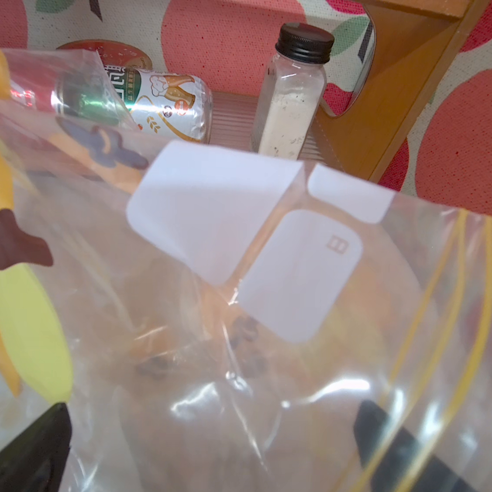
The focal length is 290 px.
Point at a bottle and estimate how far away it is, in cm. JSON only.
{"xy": [294, 80], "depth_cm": 23.2}
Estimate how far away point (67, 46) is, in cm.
36.3
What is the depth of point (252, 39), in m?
0.384
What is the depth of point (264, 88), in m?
0.257
